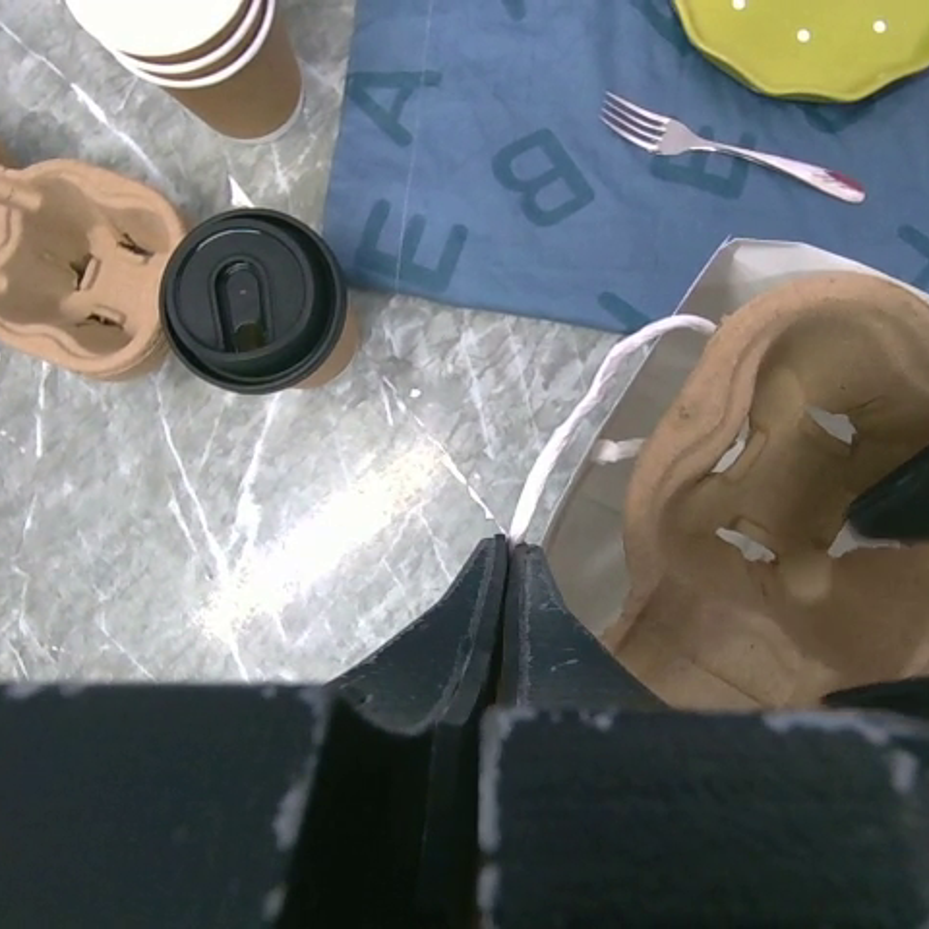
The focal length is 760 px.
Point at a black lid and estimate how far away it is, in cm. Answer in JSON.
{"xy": [252, 285], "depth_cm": 35.3}
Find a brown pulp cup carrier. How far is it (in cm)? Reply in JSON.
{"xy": [55, 246], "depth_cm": 41.5}
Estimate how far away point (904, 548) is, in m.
0.215
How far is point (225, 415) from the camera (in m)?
0.453
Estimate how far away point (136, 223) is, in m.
0.410
